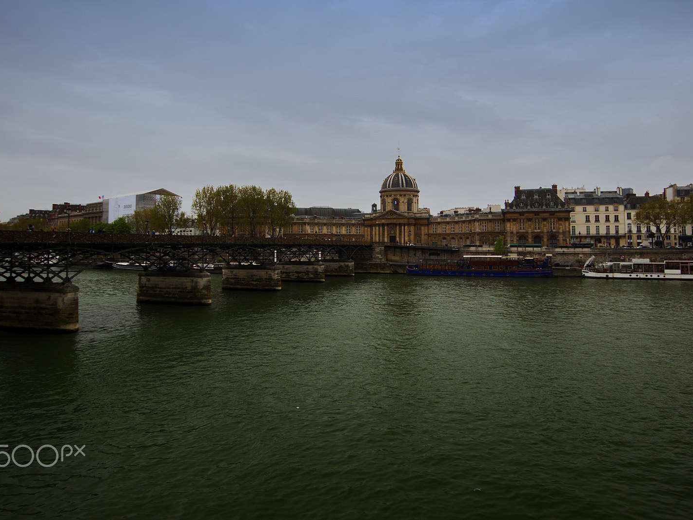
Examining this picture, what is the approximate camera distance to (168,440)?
1341 centimetres

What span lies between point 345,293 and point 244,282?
12.5 m

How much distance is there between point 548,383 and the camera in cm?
1860

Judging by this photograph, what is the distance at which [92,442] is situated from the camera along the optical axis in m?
13.2

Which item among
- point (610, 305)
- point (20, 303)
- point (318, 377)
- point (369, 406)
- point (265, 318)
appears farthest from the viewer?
point (610, 305)

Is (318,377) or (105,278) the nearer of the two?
(318,377)

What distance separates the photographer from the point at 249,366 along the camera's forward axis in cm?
2120

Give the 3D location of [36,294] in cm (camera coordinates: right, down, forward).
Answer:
(-1887, 211, 2692)

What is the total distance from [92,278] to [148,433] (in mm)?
63619

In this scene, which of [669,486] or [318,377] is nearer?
[669,486]

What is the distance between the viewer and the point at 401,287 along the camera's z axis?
2331 inches

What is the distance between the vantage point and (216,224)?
78770 mm

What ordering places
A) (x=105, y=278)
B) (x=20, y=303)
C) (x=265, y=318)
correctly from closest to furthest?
(x=20, y=303) → (x=265, y=318) → (x=105, y=278)

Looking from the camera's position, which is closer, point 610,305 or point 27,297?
point 27,297

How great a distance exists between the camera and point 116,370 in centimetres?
2033

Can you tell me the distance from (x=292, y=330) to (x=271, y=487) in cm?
1836

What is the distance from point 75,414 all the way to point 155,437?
3.86 m

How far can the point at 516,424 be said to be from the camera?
1463 centimetres

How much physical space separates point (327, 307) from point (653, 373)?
2548 cm

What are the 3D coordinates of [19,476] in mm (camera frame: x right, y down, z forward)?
(-8497, 5627, 11495)

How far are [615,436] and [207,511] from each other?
12304 millimetres

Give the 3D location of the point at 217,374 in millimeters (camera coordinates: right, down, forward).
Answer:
(-5814, 5186, 19767)

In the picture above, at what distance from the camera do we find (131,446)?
42.9 ft
